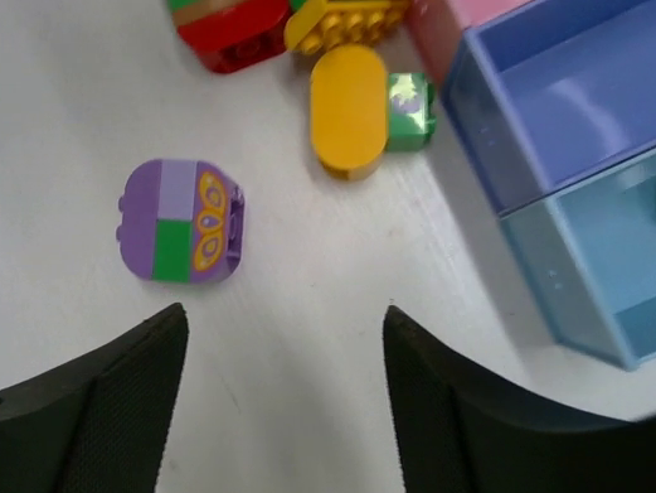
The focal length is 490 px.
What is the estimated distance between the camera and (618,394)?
262 mm

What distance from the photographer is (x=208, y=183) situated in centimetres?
25.2

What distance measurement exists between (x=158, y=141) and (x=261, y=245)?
0.088 meters

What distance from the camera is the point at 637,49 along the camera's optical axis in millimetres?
270

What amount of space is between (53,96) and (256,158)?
13.4 cm

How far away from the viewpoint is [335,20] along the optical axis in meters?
0.226

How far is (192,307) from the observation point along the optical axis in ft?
0.920

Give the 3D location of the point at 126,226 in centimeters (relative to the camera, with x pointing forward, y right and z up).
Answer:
(25.4, -10.6, 1.1)

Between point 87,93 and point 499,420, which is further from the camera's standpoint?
point 87,93

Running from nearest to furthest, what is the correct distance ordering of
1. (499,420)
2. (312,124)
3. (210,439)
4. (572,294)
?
(499,420), (572,294), (312,124), (210,439)

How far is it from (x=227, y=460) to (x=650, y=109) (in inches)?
11.71

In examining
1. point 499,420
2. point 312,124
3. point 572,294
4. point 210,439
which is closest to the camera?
point 499,420

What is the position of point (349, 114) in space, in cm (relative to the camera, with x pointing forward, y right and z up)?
(24.9, 1.0, 6.6)

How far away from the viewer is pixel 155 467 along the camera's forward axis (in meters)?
0.118

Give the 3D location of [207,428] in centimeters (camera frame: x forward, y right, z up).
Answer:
(27.5, -6.9, -10.4)

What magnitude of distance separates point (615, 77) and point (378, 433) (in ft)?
0.750

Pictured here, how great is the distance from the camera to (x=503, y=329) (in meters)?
0.268

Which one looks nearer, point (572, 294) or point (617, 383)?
point (572, 294)

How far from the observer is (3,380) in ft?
0.936

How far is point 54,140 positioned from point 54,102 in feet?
0.077

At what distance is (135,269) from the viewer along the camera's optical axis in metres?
0.252

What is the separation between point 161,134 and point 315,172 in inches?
3.72

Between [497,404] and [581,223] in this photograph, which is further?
[581,223]
